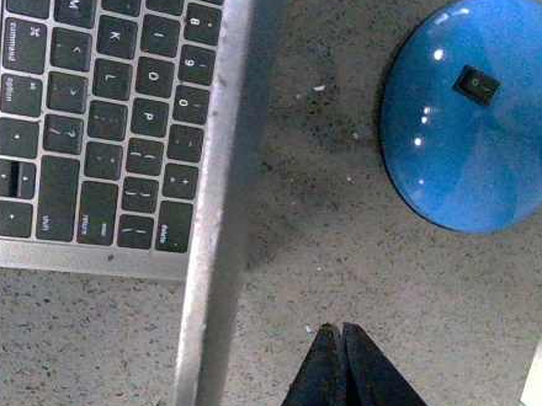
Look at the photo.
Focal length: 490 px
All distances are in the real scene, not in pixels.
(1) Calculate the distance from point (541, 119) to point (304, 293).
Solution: 6.8 inches
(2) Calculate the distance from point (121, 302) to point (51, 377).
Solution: 2.2 inches
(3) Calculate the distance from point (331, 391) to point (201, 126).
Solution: 7.7 inches
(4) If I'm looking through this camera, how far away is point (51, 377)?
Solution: 10.3 inches
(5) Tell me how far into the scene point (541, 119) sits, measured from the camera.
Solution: 11.2 inches
